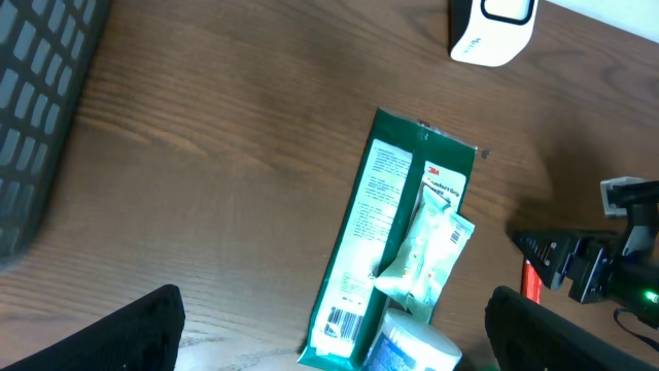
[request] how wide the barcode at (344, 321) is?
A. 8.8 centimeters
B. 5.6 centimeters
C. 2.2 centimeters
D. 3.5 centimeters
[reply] D.
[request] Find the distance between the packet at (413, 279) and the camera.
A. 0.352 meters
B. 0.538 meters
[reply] A.
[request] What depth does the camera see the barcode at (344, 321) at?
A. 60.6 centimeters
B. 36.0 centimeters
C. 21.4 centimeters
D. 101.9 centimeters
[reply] B.
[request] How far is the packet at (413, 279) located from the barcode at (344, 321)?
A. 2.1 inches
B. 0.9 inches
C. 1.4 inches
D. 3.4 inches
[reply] D.
